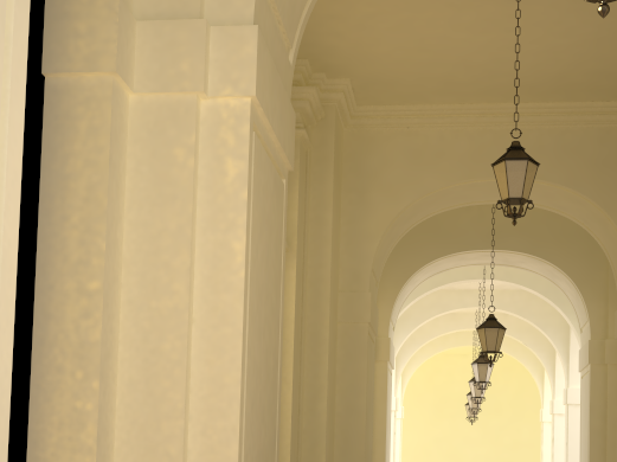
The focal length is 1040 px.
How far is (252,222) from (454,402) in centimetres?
3505

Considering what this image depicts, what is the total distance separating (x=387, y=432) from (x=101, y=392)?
13.9 m

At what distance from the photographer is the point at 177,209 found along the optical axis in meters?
6.10

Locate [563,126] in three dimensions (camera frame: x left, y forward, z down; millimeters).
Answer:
(-3514, 14749, -1411)

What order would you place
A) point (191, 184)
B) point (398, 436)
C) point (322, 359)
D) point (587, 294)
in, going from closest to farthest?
point (191, 184) < point (322, 359) < point (587, 294) < point (398, 436)

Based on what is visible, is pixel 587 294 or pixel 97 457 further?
pixel 587 294

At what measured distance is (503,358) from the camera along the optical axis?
132 feet

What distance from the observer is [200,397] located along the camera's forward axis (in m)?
5.91

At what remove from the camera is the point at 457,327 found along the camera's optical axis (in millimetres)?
31632

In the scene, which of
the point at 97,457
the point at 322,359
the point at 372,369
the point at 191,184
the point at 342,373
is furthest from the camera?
the point at 372,369

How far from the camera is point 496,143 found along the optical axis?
14.8 m

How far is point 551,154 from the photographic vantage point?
14.7 metres

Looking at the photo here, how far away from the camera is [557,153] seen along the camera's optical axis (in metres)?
14.7

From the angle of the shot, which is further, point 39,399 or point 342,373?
point 342,373

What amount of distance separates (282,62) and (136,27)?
4.33 feet

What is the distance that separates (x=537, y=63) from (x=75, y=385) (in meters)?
9.26

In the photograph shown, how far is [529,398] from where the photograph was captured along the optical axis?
39817 mm

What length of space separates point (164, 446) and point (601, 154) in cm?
1029

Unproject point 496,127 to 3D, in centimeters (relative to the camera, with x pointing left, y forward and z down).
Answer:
(-262, 1488, -141)

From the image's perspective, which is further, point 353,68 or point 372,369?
point 372,369

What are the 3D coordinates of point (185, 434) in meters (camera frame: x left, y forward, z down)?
(0.70, 5.81, 1.15)

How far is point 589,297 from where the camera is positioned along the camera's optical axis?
18.6 m

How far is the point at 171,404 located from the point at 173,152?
1465 mm
